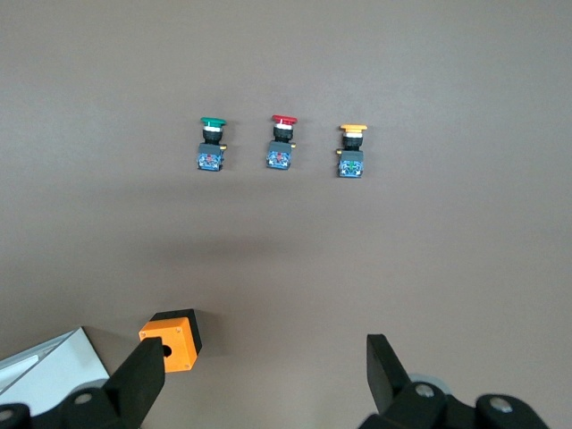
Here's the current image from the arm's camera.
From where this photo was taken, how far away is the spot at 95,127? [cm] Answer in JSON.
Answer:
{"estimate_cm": 54.5}
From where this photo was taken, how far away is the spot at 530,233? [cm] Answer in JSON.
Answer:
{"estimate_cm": 54.5}
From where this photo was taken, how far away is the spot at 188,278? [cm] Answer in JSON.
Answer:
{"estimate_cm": 59.0}
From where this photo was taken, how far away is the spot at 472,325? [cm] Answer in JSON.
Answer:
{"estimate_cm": 58.2}
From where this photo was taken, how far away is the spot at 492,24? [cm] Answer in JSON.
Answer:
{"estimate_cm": 48.6}
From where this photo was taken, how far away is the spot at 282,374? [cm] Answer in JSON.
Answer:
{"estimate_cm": 62.0}
